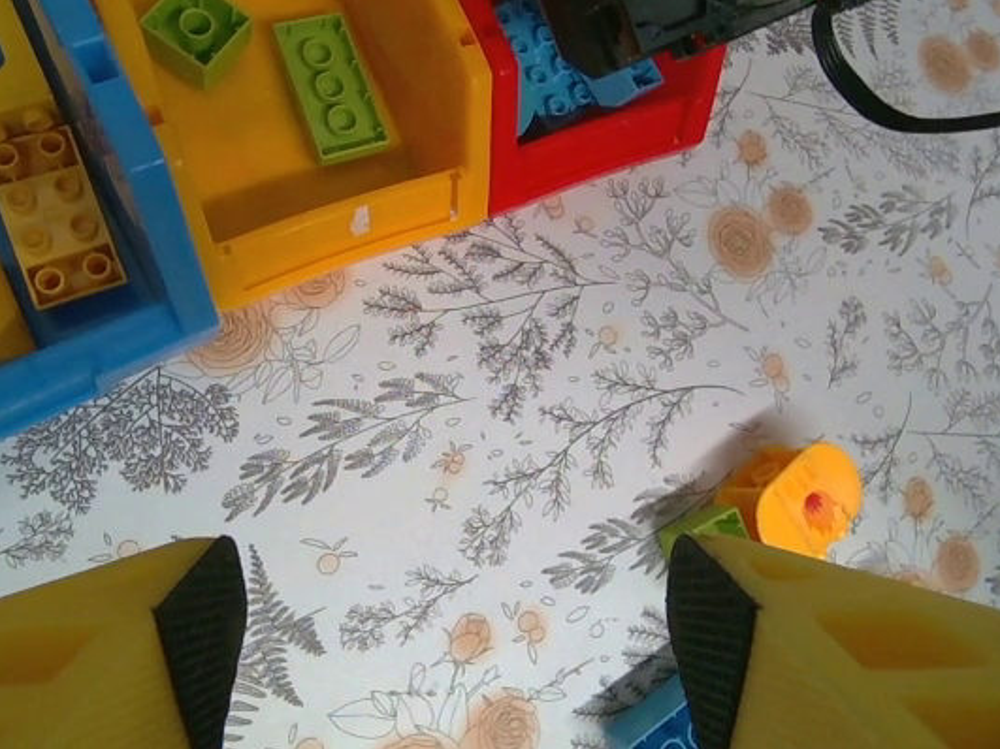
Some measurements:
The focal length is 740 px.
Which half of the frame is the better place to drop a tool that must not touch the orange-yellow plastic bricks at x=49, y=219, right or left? right
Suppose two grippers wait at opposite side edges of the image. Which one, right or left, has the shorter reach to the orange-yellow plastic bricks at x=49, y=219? left
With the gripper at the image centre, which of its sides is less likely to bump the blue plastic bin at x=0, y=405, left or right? right
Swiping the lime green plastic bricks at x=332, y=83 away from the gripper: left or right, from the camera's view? left
